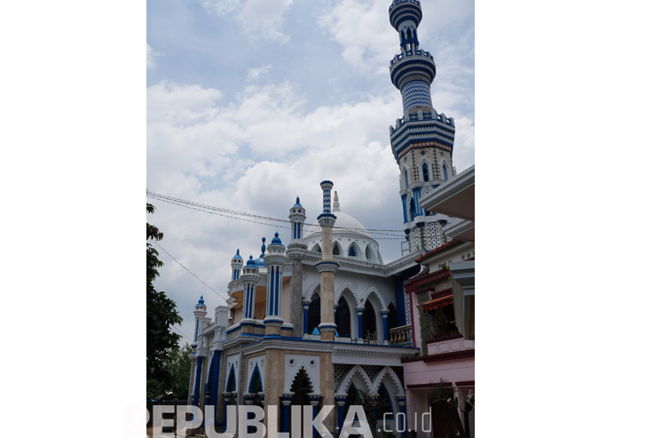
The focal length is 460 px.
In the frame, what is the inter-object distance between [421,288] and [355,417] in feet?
12.5

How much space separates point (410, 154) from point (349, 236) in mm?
4409

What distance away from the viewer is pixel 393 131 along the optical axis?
69.1ft

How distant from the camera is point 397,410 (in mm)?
12757

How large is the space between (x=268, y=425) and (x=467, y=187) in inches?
332

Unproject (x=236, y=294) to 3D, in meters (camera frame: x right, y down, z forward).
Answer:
(-3.63, 3.03, 18.49)

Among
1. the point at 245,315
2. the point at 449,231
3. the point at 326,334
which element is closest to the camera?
the point at 449,231

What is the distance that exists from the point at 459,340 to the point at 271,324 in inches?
185

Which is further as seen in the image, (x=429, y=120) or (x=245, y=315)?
(x=429, y=120)

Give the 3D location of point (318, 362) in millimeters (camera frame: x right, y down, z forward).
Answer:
(-226, 3659, 11763)

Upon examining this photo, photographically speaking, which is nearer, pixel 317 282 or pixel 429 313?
pixel 429 313

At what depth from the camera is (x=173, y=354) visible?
29.8 feet

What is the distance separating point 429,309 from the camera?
12076 mm

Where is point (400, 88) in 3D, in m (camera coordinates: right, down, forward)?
(3.40, -6.03, 21.75)

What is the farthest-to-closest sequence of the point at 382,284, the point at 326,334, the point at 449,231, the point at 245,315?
the point at 382,284 → the point at 245,315 → the point at 326,334 → the point at 449,231

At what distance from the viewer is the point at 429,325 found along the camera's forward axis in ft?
41.7

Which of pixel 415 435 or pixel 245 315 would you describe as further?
pixel 245 315

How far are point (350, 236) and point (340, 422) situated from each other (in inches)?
376

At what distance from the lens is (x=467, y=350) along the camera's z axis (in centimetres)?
1061

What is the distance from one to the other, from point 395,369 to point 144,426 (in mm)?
11044

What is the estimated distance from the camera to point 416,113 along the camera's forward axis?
2042cm

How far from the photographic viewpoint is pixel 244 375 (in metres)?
13.0

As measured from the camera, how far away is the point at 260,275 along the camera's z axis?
16.6m
